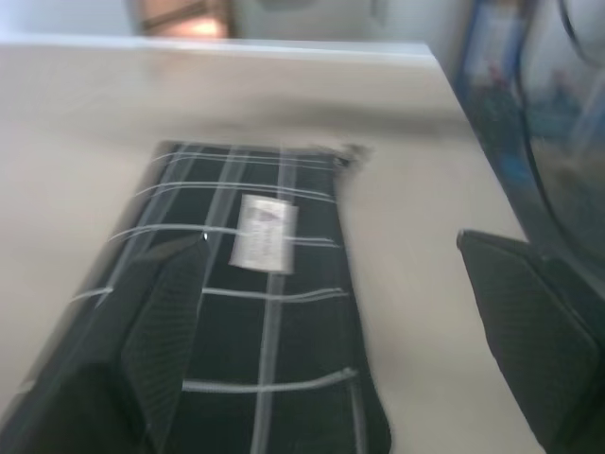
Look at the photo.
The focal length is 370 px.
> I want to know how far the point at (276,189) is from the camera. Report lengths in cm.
26.5 cm.
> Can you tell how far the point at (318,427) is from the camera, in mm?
142 mm.
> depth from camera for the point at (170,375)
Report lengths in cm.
7.2 cm.
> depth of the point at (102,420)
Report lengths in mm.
57 mm.
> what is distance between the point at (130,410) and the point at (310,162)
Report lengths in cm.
25.9 cm.
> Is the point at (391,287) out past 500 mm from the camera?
Nope.
